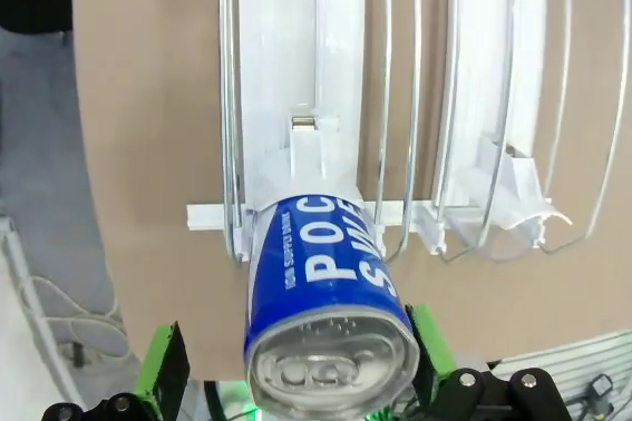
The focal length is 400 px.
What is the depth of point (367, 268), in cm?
11.8
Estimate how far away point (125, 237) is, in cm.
25.0
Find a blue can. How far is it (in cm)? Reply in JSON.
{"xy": [326, 294], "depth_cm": 10.6}
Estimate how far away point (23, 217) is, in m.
1.23
